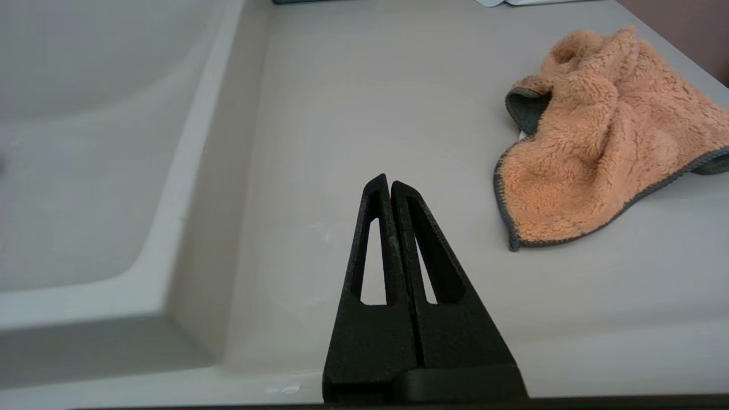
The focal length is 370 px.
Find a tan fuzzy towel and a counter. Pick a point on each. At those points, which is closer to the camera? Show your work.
Tan fuzzy towel: at (598, 147), depth: about 22.1 cm
Counter: at (371, 102), depth: about 29.2 cm
Depths: 22.1 < 29.2
Closer to the camera: tan fuzzy towel
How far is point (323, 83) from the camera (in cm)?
31.2
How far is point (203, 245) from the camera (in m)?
0.183
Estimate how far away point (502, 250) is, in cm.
21.0
